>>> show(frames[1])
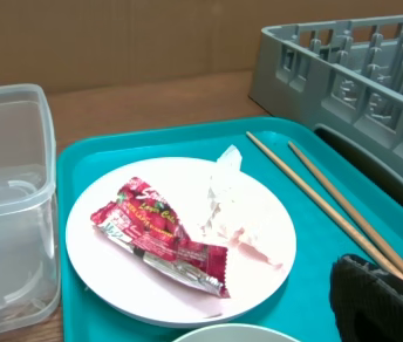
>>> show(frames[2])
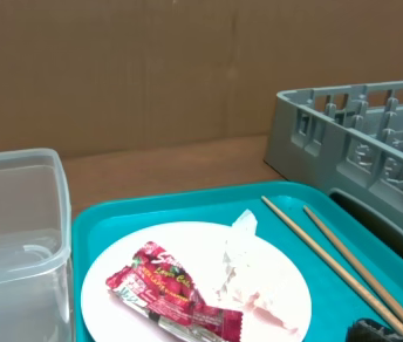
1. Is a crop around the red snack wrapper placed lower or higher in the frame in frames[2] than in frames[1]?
Lower
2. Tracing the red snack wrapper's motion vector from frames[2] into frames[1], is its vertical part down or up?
Up
